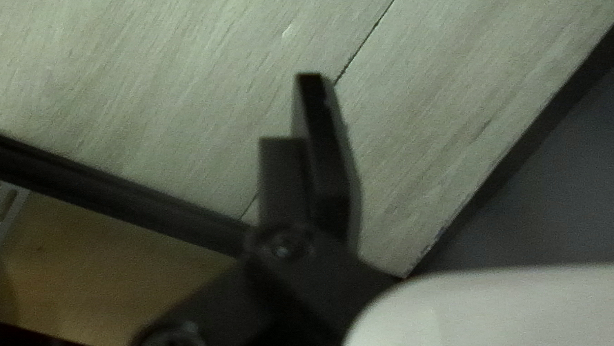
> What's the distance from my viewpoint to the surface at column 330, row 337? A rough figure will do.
0.10m
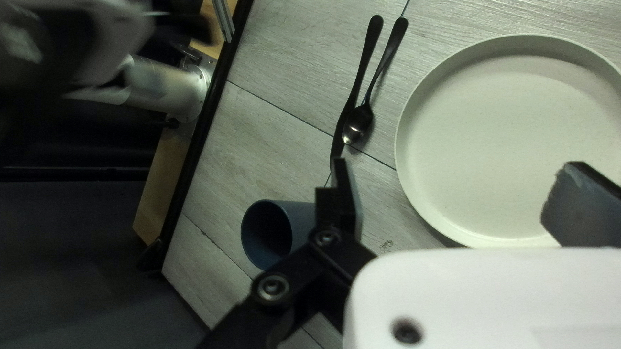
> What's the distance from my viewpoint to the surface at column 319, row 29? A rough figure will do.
0.58m
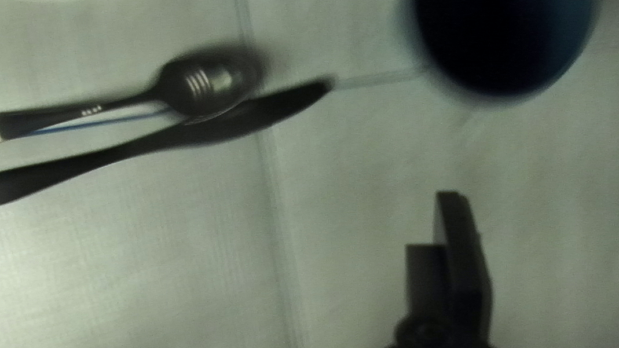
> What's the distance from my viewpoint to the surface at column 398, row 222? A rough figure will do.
0.45m
